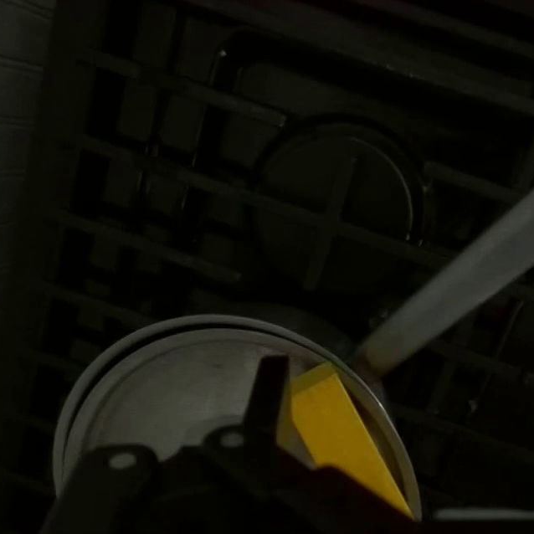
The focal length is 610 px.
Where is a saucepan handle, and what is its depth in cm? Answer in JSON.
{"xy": [496, 259], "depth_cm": 26.7}
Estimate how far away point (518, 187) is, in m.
0.364
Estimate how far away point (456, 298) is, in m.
0.276
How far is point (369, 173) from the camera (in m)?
0.405
